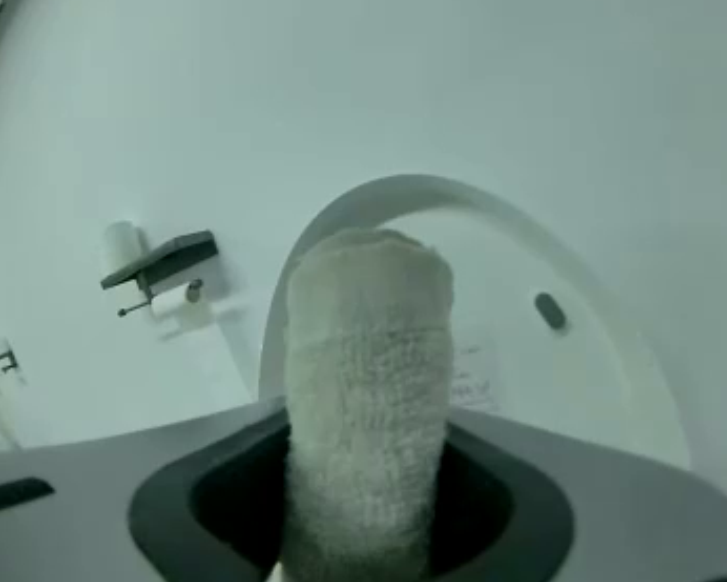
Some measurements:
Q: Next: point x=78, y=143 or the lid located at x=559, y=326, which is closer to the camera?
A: The lid located at x=559, y=326.
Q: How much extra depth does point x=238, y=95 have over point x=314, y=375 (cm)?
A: 38.1 centimetres.
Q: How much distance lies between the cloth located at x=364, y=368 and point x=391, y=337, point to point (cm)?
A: 1.0 centimetres.
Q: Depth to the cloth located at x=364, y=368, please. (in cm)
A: 7.8 centimetres.
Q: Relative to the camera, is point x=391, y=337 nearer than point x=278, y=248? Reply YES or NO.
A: YES.
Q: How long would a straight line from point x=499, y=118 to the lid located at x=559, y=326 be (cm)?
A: 28.7 centimetres.
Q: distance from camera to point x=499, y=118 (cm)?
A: 37.9 centimetres.
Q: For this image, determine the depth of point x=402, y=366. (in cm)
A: 8.0 centimetres.
